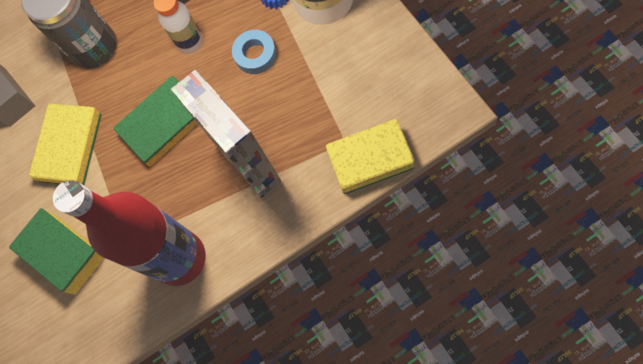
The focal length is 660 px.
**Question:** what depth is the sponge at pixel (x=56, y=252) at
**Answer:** ~871 mm

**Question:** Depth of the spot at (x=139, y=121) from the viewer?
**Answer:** ~927 mm

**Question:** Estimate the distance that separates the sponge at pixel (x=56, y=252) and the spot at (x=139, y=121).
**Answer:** ~207 mm

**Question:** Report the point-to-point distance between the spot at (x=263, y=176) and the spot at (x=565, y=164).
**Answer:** ~1167 mm

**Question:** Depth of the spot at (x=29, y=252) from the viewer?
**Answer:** ~876 mm

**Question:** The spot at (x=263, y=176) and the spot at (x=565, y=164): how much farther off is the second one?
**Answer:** ~917 mm

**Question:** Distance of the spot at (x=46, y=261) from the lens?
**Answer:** ~869 mm

